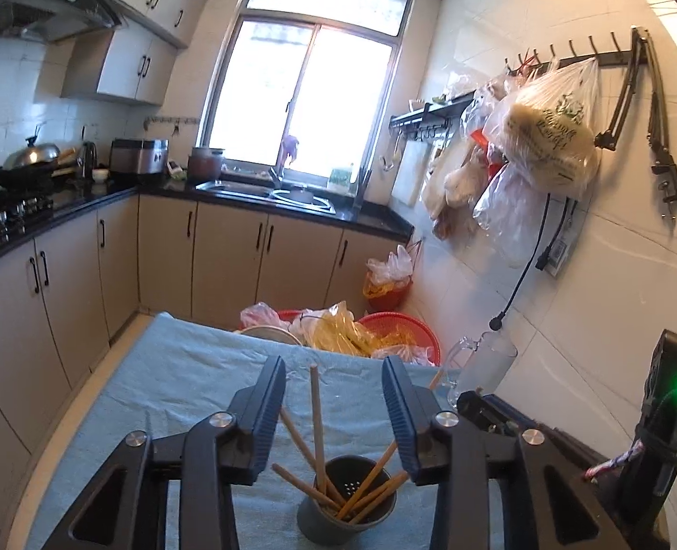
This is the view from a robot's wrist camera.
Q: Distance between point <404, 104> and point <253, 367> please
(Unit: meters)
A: about 1.861 m
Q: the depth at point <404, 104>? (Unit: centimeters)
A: about 168.7 cm
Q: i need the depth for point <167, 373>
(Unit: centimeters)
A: about 39.2 cm
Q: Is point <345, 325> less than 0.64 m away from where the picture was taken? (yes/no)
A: no
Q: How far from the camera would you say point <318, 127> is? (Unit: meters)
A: about 1.795 m
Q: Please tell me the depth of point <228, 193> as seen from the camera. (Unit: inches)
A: about 55.0 in
